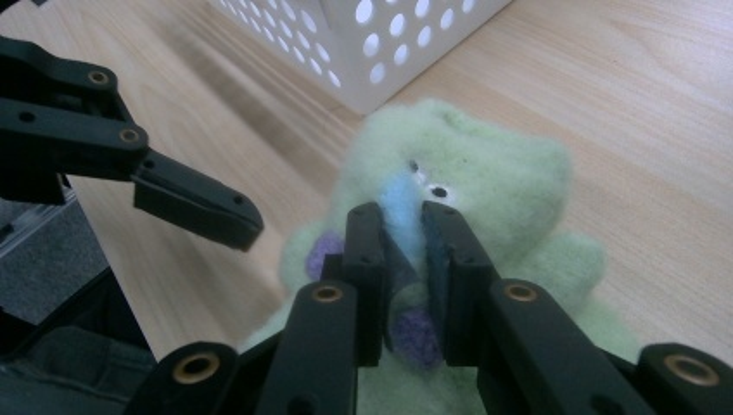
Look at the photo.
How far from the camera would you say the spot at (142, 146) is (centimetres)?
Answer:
11.3cm
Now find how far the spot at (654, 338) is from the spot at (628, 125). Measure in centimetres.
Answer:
8.7cm
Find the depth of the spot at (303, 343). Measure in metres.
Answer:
0.055m
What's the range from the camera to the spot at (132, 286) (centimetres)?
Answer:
17.2cm
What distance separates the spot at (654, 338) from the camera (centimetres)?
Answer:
11.9cm
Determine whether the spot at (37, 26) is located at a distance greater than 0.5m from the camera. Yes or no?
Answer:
no
